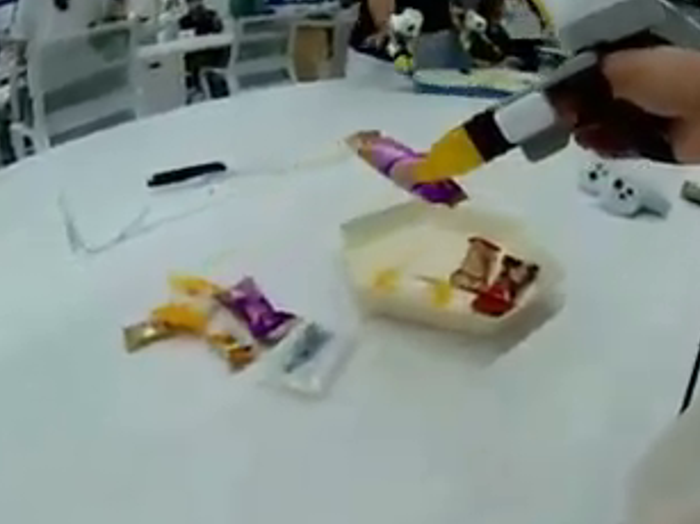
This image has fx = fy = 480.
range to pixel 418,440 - 12 inches.
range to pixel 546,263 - 18 inches.
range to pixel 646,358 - 14 inches.
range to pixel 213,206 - 24 inches.
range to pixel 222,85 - 112 inches.
